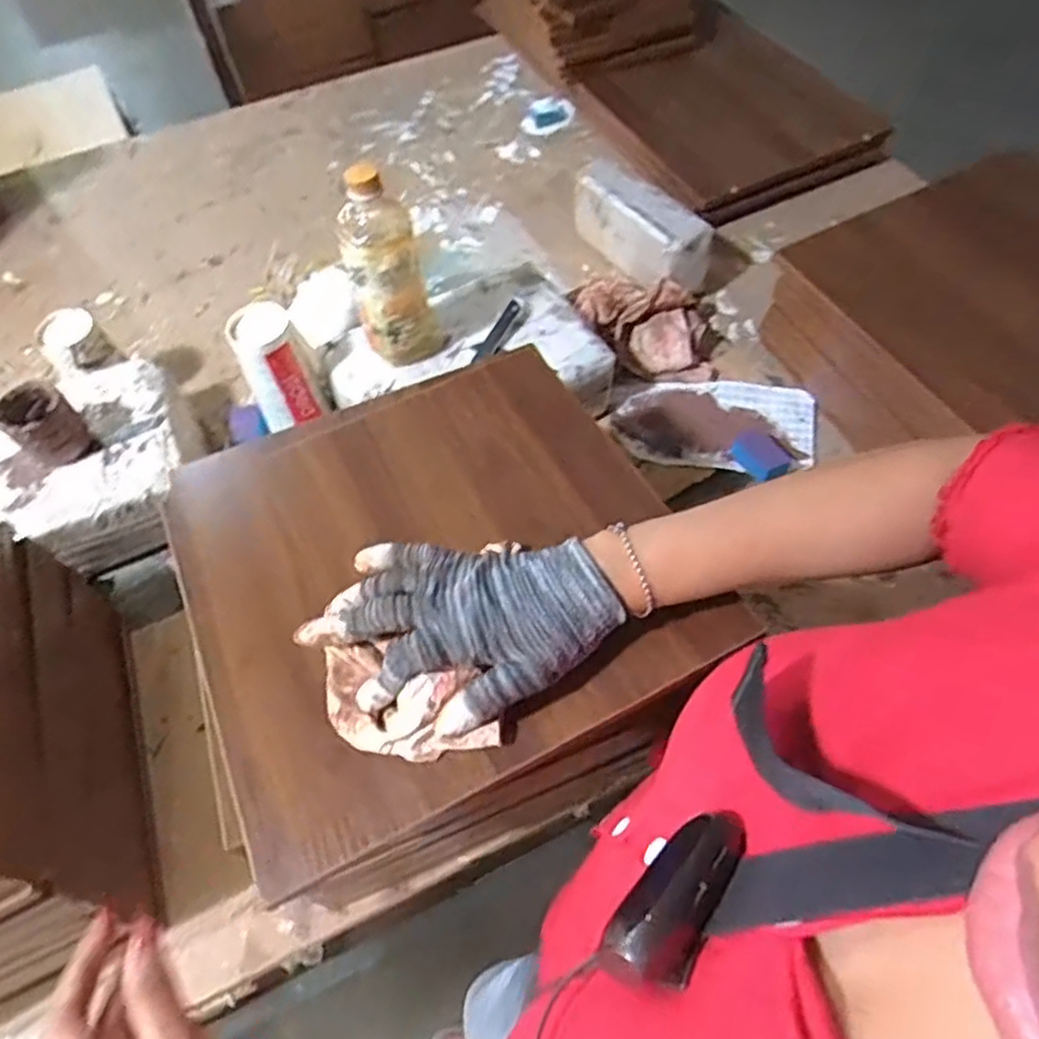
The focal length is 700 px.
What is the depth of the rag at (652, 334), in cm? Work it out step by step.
Edges: (573, 307), (708, 320)
Real size ~ 16.7 cm
Size in pixels = sqrt((708 - 573)**2 + (320 - 307)**2) = 136 px
Distance from the camera = focal length * real size / size in pixels = 700 * 16.7 / 136 = 86.0 cm
